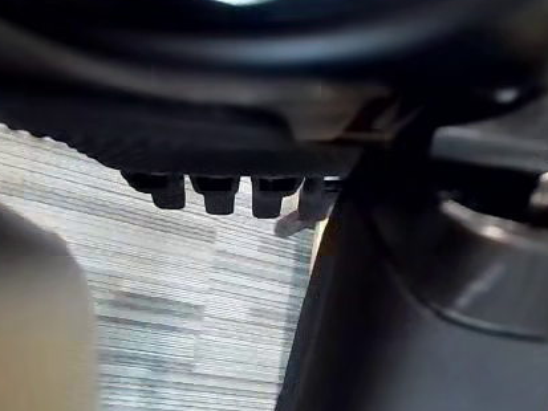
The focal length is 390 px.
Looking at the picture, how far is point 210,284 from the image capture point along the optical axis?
1.892 feet

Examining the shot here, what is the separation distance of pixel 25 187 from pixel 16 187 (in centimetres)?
1.0

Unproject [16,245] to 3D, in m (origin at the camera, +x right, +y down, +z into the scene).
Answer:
(-0.100, 0.016, 0.147)

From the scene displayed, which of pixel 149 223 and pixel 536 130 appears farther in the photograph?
pixel 149 223

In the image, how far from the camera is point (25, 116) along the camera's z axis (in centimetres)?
5.7

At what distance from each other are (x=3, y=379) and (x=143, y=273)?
43.1cm

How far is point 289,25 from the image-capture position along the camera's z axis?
44mm

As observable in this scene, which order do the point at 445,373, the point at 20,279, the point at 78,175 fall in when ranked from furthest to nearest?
1. the point at 78,175
2. the point at 20,279
3. the point at 445,373

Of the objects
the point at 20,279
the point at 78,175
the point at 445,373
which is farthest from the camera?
the point at 78,175

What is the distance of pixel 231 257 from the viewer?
598mm

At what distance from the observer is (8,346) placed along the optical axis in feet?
0.420

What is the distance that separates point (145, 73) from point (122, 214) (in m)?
0.536

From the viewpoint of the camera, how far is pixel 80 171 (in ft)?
1.748

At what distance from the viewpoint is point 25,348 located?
136 mm

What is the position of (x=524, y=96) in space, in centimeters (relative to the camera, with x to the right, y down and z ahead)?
(2.8, -1.2, 4.7)

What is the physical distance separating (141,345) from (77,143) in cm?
52.1

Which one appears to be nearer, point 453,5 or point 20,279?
point 453,5

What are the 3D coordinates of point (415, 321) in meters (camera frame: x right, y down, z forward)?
(0.014, 0.012, 0.040)

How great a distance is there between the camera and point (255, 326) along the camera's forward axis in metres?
0.592

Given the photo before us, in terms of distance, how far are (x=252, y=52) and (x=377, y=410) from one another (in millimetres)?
42

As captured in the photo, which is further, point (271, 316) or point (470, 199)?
point (271, 316)

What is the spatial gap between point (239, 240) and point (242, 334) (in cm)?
14.5

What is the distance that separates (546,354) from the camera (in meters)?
0.039
